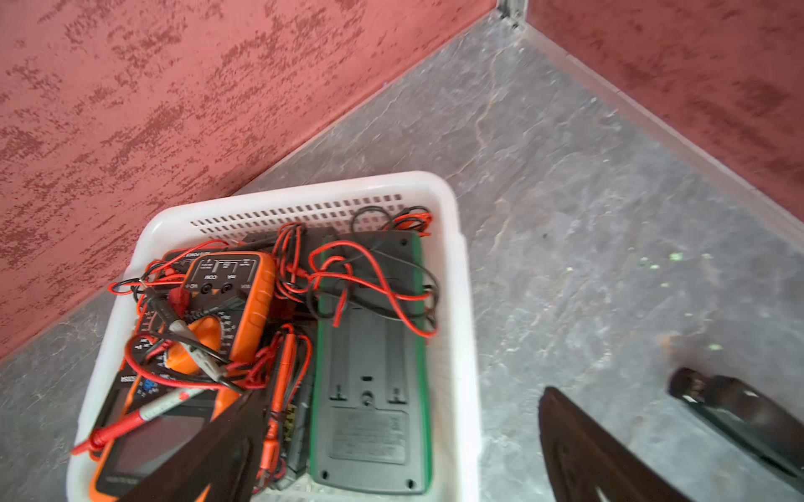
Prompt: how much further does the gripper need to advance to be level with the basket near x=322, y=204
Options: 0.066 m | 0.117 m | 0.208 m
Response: 0.208 m

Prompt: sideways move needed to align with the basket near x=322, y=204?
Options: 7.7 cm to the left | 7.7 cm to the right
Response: 7.7 cm to the left

